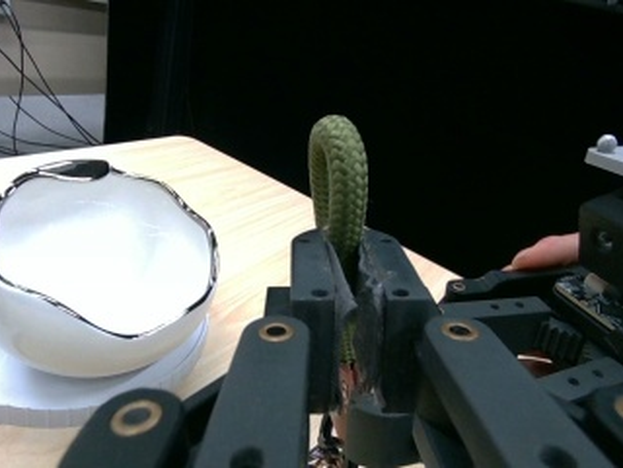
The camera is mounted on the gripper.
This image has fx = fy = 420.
1. Report the depth value at the spot at x=586, y=215.
I'd estimate 152 millimetres.
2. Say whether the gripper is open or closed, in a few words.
Closed on a green cord
3. Which is nearer in depth, the white bowl at x=88, y=264 or the spot at x=10, y=236?
The spot at x=10, y=236 is in front.
4. Which one is more in the foreground, the spot at x=113, y=307 or the spot at x=16, y=297?
It's the spot at x=16, y=297.
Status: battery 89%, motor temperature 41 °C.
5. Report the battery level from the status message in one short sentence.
The battery is at 89%.
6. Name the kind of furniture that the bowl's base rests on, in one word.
Table
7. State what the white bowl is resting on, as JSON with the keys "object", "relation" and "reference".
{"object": "white bowl", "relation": "on", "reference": "round white base"}
